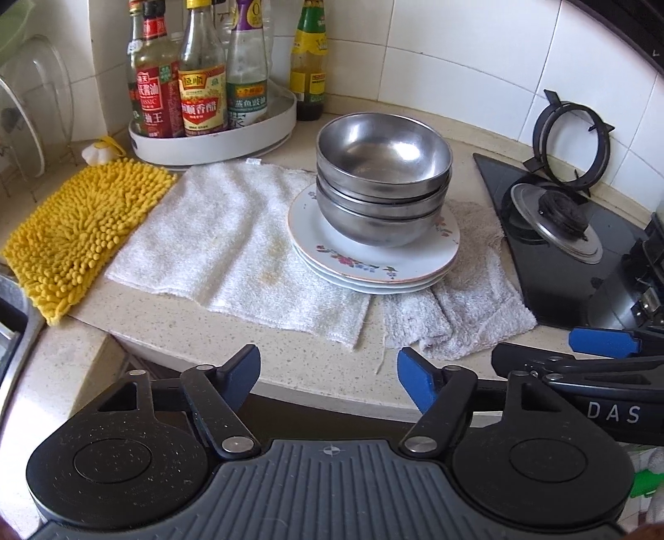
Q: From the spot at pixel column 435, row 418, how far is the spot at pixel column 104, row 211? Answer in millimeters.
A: 416 mm
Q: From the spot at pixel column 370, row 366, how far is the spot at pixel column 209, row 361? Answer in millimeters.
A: 133 mm
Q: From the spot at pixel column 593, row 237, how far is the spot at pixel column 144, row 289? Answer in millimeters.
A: 695 mm
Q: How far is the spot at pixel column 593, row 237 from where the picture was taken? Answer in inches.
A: 16.4 in
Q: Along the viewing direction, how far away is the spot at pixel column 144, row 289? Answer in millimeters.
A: 272 mm
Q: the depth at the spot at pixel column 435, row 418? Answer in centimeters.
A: 7.0 cm
